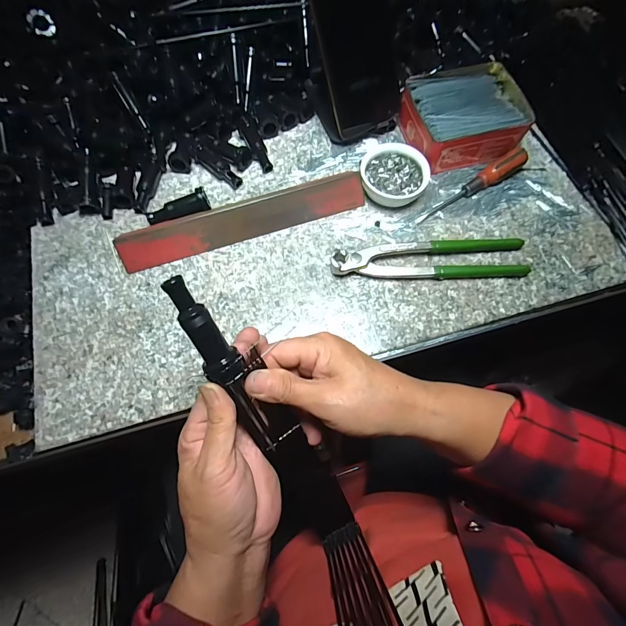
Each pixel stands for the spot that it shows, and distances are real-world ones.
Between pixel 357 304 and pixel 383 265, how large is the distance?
0.05 meters

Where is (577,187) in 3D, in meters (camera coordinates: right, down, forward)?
(0.304, -0.144, 0.408)

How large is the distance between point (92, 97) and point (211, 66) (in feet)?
0.45

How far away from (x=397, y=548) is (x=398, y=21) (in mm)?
565

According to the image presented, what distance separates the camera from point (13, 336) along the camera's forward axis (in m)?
0.35

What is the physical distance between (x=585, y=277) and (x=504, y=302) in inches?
3.73

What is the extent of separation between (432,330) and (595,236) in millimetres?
220

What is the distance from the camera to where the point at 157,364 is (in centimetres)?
33.3

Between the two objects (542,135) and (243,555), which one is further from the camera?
(542,135)

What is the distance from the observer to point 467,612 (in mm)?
198

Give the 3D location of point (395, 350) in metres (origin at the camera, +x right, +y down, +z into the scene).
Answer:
(0.079, 0.036, 0.340)

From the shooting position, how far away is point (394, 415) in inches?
8.95

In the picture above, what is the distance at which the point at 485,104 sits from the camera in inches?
16.08

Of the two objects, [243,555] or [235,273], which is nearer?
[243,555]

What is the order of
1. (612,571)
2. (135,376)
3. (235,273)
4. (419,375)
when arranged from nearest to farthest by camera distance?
(612,571), (135,376), (235,273), (419,375)

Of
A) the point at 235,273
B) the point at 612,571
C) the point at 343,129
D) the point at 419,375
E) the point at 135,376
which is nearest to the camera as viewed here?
the point at 612,571

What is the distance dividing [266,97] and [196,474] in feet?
1.40

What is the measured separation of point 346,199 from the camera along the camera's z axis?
38.9 centimetres

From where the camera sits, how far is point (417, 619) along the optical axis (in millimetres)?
212

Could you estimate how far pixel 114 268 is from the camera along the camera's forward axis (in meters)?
0.37

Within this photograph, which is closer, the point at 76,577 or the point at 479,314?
the point at 479,314

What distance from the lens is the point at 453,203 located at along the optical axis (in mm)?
401

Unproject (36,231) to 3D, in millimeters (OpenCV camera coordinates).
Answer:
(-299, -88, 384)
